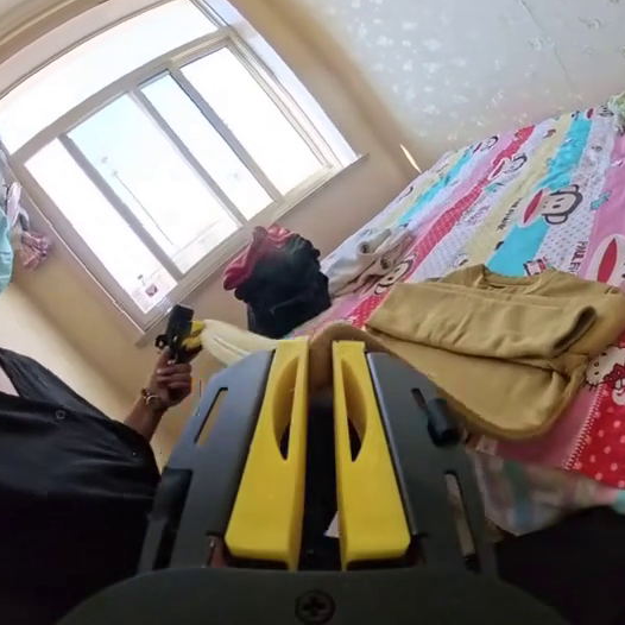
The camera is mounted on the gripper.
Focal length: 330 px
**Given 100 mm, is the surface at 383,493 nearer the camera than that?**
Yes

**depth from camera for the surface at 584,436
No need to be exact.**
271 mm

**depth of the surface at 373,467
No need to be exact.**
70 mm

**Is the surface at 326,284 less than 2000 mm out from the lens?**
Yes

